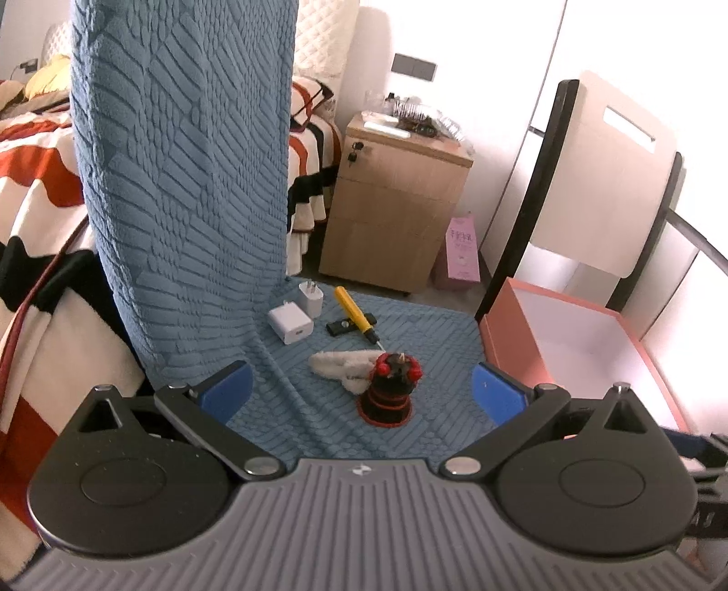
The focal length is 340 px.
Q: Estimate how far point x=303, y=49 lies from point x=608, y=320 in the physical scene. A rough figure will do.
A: ~129 cm
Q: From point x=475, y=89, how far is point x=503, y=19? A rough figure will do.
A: ~37 cm
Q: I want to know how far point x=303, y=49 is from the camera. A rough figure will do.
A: 104 cm, roughly.
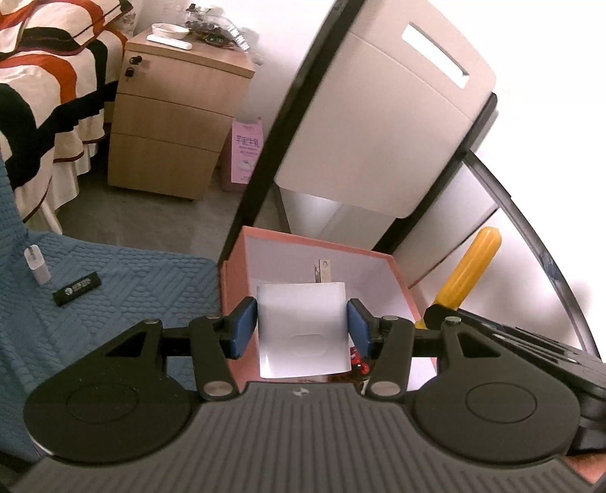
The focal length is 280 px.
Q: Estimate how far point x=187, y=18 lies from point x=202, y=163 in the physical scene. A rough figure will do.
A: ~54 cm
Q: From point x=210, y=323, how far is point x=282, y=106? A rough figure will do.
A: ~31 cm
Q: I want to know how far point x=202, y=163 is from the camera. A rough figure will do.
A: 94 cm, roughly.
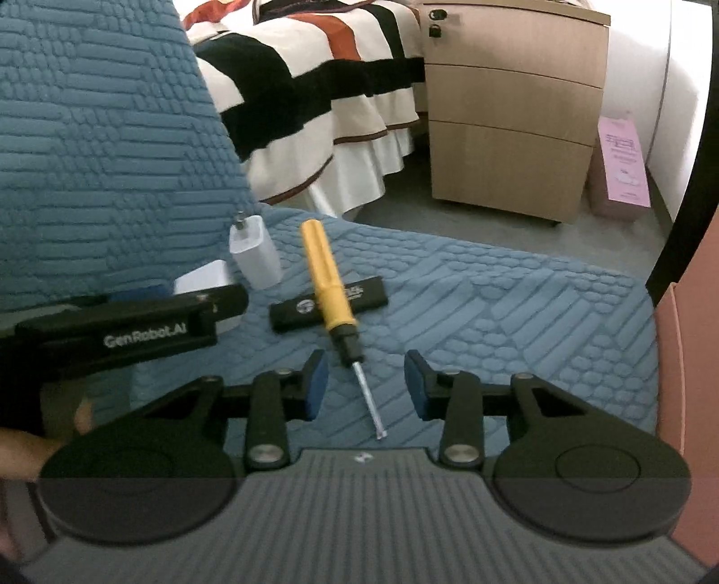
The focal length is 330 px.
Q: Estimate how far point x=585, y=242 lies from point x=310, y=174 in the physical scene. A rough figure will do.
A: ~75 cm
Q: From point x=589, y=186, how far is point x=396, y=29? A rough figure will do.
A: ~71 cm
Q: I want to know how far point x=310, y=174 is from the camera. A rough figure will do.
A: 44 cm, roughly.
